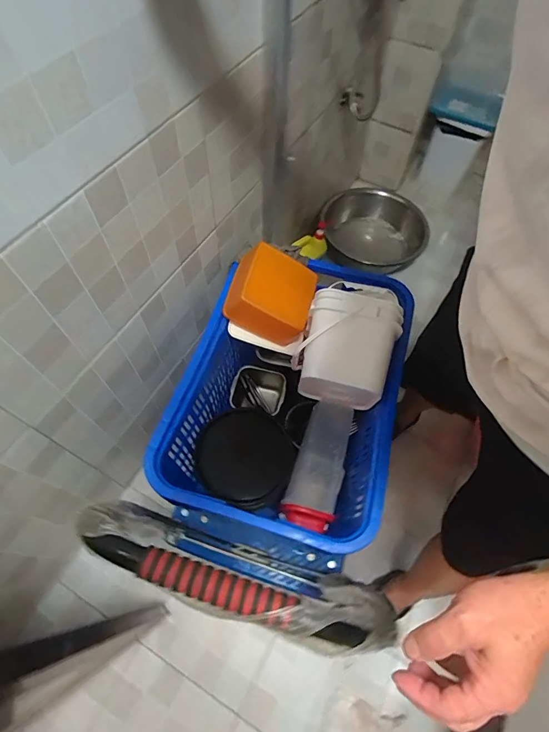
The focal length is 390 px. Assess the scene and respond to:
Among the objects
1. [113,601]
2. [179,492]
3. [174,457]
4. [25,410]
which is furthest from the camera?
[113,601]

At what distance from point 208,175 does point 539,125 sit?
0.72 metres

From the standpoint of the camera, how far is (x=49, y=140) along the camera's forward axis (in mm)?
496

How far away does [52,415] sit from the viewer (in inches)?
28.76

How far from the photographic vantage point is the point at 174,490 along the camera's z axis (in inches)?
29.30

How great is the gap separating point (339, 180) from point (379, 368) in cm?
102.4

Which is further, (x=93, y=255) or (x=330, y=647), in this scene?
(x=93, y=255)

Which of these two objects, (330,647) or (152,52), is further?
(152,52)

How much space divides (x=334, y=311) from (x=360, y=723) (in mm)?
961

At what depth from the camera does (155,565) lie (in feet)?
1.40

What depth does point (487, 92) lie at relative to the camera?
1.57m

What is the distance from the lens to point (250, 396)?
1061 mm

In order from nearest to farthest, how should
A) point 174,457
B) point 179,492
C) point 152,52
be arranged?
point 152,52 < point 179,492 < point 174,457

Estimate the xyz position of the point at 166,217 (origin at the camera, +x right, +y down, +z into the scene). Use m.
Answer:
(-0.215, -0.295, 0.770)

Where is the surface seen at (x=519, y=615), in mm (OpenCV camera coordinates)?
(195, 198, 307)

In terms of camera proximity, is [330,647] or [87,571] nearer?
[330,647]

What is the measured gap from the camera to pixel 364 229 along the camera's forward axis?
168.1 cm

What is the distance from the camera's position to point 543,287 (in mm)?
284

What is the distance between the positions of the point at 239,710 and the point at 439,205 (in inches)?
81.73

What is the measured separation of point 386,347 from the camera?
0.80 m

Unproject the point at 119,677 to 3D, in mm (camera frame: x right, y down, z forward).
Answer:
(-388, 779, 966)

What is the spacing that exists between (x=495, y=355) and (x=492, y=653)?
261 millimetres

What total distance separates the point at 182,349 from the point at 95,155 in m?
0.58
